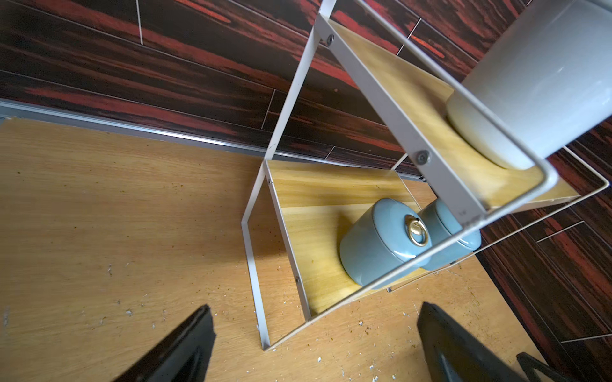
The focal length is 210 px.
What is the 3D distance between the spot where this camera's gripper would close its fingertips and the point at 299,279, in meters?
0.134

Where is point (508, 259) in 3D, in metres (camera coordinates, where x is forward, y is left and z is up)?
(0.681, -0.617, -0.198)

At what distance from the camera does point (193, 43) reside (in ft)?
1.161

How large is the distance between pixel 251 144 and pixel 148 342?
40.9cm

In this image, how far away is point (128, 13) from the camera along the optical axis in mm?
310

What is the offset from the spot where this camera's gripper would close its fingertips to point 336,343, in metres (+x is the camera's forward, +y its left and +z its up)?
(0.267, -0.038, -0.186)

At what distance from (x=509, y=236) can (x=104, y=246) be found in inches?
39.11

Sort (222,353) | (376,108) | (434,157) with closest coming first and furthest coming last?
(434,157), (376,108), (222,353)

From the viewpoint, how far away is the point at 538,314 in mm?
616

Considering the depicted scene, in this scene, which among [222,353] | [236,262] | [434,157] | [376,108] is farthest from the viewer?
[236,262]

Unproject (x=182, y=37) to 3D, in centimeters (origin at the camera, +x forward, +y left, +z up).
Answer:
(34.5, 21.1, 23.5)

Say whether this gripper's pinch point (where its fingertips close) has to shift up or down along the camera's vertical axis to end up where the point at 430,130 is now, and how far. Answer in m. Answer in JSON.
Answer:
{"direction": "up", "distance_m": 0.086}

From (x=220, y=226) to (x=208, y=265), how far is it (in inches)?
2.71

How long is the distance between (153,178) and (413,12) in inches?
21.92

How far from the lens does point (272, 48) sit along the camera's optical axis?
38.5 centimetres

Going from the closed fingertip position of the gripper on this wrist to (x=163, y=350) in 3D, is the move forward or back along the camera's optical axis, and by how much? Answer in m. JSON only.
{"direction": "back", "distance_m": 0.022}

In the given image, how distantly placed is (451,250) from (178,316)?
37.0cm

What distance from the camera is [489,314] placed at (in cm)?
58.3

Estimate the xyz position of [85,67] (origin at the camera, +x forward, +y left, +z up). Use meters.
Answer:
(0.348, 0.370, 0.191)

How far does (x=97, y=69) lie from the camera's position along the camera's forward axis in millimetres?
354

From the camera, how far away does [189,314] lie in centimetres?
29.7

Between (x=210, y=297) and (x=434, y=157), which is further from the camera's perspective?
(x=210, y=297)

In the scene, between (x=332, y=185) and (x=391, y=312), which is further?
(x=391, y=312)

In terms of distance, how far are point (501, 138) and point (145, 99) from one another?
20.99 inches

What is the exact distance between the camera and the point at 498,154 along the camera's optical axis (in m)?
0.141

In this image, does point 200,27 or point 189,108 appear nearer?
point 200,27

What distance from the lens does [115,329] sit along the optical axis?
25.7 centimetres
